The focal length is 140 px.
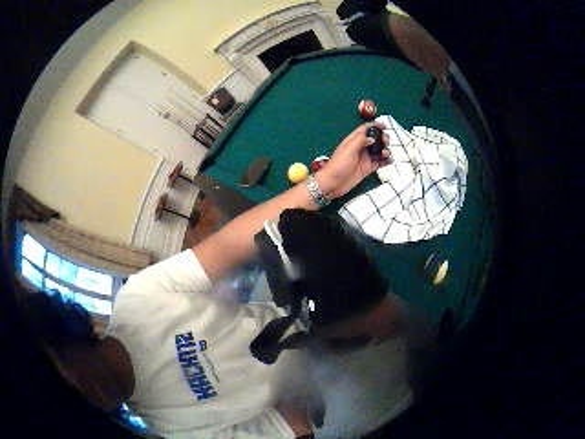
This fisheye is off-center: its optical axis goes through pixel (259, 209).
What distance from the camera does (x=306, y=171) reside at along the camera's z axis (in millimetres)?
362

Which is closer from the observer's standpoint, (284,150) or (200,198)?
(284,150)

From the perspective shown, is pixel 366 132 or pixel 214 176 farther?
pixel 214 176

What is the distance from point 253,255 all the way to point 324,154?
0.350 metres

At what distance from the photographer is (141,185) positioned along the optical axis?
182.1 centimetres

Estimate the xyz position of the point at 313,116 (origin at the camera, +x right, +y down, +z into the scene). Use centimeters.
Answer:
(21.3, -37.1, 47.1)

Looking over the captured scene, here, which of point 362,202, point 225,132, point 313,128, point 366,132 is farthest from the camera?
point 225,132

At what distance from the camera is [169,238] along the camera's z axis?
2131mm

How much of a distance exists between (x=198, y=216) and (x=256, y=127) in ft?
6.290

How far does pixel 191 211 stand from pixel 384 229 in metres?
2.668

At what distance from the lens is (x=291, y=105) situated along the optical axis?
58.5 centimetres

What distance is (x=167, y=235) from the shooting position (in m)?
2.112

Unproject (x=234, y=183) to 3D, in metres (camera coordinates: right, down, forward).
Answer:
(-0.094, -0.102, 0.535)

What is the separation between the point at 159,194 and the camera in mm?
2042

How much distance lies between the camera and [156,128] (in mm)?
1896

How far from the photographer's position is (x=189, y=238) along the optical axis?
2.179m

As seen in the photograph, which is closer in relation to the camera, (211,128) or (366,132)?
(366,132)

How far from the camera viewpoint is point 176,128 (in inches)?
84.39

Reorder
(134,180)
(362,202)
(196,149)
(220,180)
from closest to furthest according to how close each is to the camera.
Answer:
1. (362,202)
2. (220,180)
3. (134,180)
4. (196,149)

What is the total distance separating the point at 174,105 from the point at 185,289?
3.100m

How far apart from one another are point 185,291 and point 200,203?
7.361 feet

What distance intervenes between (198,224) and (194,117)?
2.048m

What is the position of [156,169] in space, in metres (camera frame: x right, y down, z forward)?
(-1.714, -0.684, 1.973)
